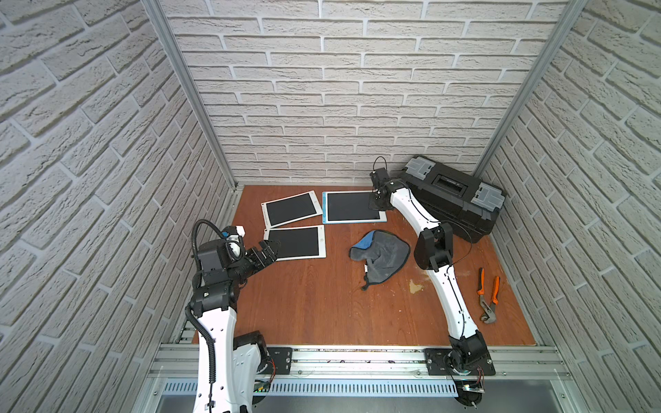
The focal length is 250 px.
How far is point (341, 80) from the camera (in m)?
0.89
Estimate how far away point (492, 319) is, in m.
0.83
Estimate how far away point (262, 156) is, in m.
1.16
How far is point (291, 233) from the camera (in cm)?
108.1
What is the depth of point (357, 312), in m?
0.85
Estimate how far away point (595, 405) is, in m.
0.67
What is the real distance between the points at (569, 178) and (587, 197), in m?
0.08
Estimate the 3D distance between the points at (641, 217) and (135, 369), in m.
1.30
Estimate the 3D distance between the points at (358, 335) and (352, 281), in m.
0.18
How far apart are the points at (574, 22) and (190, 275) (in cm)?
147.7
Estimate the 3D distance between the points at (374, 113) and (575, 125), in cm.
61.8
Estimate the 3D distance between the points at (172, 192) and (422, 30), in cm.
94.2
